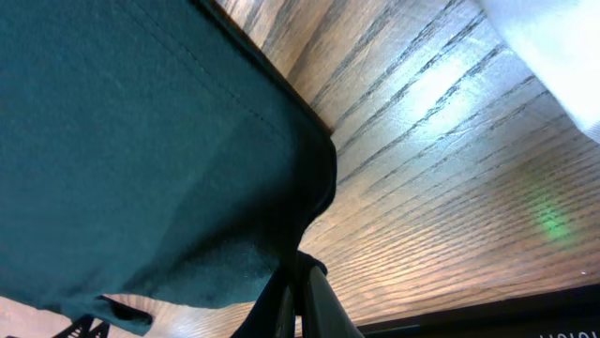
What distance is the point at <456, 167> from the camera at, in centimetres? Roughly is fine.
I'd estimate 11 centimetres.
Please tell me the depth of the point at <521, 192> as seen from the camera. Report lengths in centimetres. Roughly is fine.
Somewhere near 11 centimetres.
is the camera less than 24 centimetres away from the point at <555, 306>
Yes
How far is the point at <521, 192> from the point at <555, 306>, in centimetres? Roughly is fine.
Around 7 centimetres, point to point.
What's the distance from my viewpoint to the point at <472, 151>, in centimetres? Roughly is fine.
Maybe 10 centimetres.
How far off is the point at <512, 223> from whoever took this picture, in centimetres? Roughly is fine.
The camera is 12 centimetres from the point at <512, 223>.
